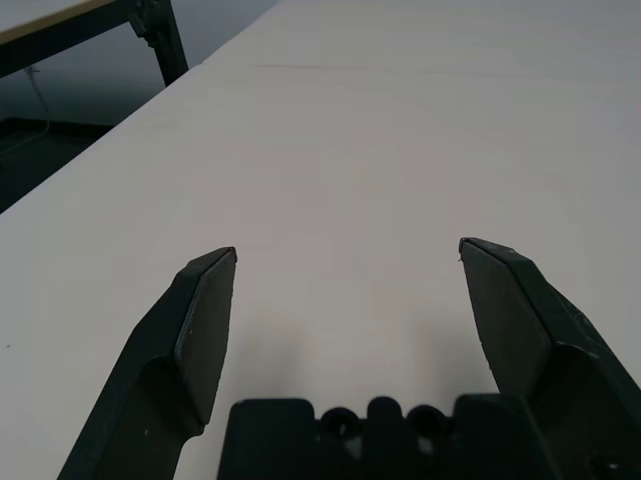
Query: 30 centimetres: is the spot at pixel (235,328) farther than that from the camera? Reply YES or NO.
Result: NO.
Query: What is the distance between the camera and the spot at pixel (176,398), in centimetres? A rough figure will do. Just the number.
Result: 8
Query: What is the distance between the spot at pixel (176,386) and the spot at pixel (235,328), measured point to point, in centimetres? A rough figure will do. Just the number.
Result: 10
Query: Less than 3 centimetres from the camera: is that where the spot at pixel (517,413) is? Reply YES or NO.
Result: NO.
Query: Is the spot at pixel (176,386) less than 10 centimetres away from where the picture was taken? Reply YES or NO.
Result: YES.
